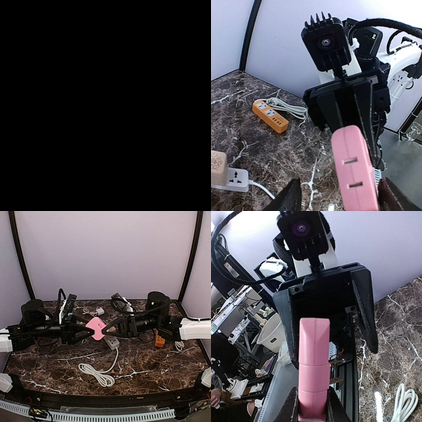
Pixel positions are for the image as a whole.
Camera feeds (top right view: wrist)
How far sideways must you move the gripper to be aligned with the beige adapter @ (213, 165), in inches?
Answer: Left 9.7in.
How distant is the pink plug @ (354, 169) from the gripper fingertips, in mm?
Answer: Roughly 32mm.
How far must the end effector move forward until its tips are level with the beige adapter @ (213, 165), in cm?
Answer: Roughly 8.1cm.
